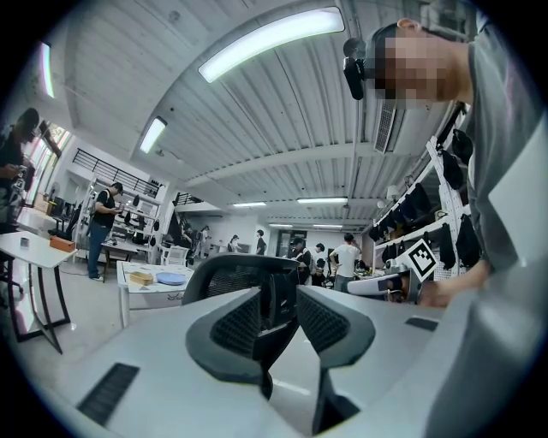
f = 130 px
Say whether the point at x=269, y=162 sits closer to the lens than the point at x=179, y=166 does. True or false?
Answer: true
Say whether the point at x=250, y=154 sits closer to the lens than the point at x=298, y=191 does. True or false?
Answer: true
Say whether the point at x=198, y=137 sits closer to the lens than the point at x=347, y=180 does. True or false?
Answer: true
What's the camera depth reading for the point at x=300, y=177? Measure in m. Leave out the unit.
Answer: 2.92
